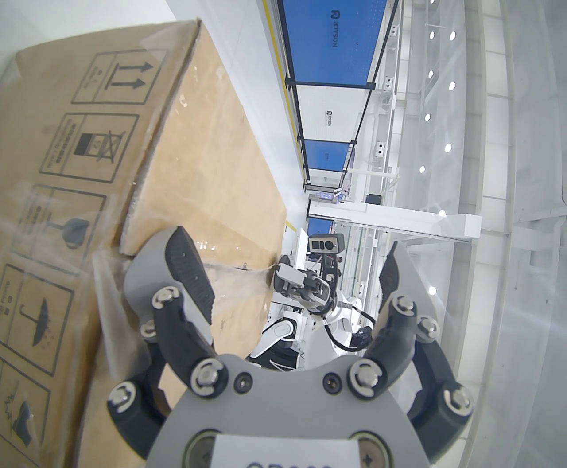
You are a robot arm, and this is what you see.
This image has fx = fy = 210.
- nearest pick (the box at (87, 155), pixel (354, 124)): The box at (87, 155)
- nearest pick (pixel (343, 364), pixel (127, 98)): Pixel (343, 364)
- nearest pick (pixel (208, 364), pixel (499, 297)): Pixel (208, 364)
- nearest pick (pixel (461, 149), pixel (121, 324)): Pixel (121, 324)
